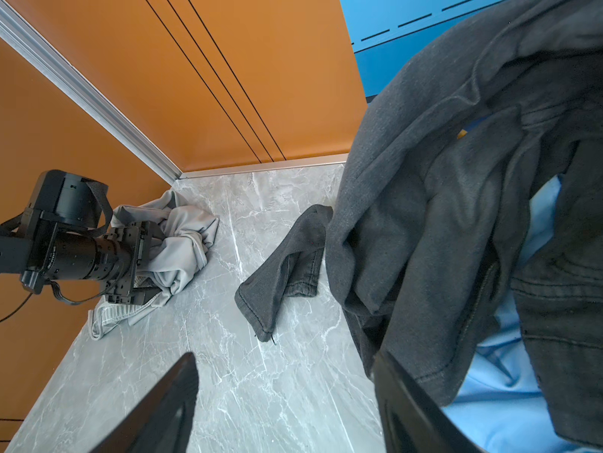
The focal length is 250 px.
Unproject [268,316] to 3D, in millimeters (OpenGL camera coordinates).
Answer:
(-44, -108, -330)

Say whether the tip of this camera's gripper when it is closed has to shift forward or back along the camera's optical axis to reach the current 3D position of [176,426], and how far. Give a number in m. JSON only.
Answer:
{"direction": "back", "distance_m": 0.018}

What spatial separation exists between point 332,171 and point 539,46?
1.025 ft

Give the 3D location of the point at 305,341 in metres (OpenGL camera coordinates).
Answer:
(0.003, -0.131, -0.316)

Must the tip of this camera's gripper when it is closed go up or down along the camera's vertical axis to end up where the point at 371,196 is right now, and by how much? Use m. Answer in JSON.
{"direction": "up", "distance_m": 0.067}

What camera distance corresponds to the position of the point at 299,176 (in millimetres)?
481

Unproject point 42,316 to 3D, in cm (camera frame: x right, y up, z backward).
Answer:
(-58.9, -19.1, -54.2)

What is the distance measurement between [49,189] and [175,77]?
298mm

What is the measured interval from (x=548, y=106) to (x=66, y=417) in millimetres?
742

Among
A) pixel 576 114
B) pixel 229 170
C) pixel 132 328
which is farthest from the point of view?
pixel 229 170

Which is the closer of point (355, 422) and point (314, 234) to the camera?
point (355, 422)

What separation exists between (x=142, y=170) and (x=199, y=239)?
1.267 feet

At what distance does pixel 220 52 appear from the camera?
396 millimetres

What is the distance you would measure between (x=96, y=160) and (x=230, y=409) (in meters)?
0.63

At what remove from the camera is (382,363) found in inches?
3.53

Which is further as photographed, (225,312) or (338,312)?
(225,312)

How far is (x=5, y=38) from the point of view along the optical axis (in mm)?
454

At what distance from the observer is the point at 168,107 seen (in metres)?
0.54

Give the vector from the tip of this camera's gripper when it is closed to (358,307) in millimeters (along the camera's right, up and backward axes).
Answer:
(58, -20, -139)

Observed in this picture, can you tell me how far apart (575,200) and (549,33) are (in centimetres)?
10.4

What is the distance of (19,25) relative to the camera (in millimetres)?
455

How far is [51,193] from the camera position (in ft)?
0.93

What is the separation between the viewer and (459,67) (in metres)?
0.15

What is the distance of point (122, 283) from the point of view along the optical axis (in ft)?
1.23

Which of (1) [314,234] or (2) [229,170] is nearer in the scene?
(1) [314,234]

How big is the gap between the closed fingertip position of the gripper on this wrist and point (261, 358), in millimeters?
262

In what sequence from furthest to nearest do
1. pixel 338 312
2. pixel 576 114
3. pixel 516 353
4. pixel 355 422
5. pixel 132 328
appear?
1. pixel 132 328
2. pixel 338 312
3. pixel 355 422
4. pixel 516 353
5. pixel 576 114
